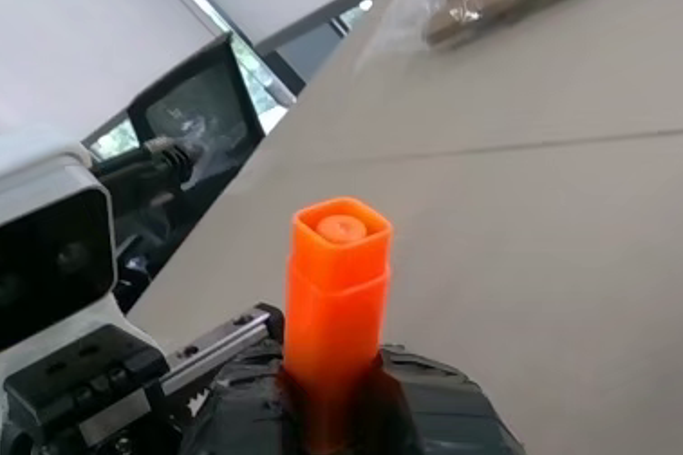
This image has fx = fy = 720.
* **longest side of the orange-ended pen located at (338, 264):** 0.032 m
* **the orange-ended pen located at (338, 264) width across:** 0.011 m
